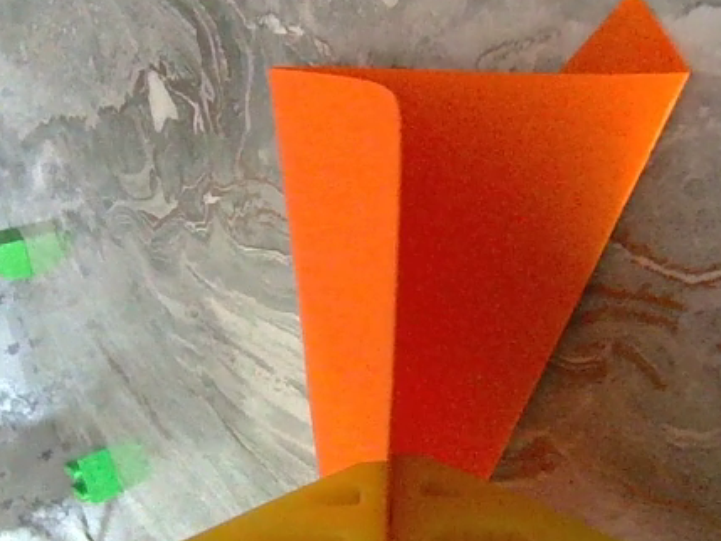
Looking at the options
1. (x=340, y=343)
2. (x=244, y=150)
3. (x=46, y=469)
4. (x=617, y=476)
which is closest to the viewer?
(x=617, y=476)

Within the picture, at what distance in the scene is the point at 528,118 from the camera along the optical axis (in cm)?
7.1

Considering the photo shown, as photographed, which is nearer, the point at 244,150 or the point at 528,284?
the point at 528,284

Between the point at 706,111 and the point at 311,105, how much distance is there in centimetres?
6.3

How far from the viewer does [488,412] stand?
98 mm

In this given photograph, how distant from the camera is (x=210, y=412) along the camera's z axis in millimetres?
245

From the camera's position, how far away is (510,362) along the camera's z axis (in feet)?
0.302

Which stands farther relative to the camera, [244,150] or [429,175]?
[244,150]

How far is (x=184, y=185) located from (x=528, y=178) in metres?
0.148

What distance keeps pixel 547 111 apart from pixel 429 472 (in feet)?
0.157

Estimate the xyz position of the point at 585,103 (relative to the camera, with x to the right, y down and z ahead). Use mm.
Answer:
(25, -18, 70)

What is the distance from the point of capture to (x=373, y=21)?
0.362 feet

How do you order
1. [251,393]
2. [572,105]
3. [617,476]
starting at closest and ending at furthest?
[572,105] → [617,476] → [251,393]

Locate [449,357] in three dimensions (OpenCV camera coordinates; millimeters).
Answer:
(12, 12, 90)

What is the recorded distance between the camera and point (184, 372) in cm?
25.7

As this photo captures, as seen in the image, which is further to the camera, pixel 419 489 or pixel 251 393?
pixel 251 393

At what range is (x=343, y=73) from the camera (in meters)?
0.105

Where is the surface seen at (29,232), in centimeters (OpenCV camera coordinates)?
(-23.5, -2.7, 47.1)

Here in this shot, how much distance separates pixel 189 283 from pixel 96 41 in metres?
0.094

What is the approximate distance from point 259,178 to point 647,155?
0.103 metres

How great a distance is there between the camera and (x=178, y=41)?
0.578ft

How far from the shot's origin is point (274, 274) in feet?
0.552
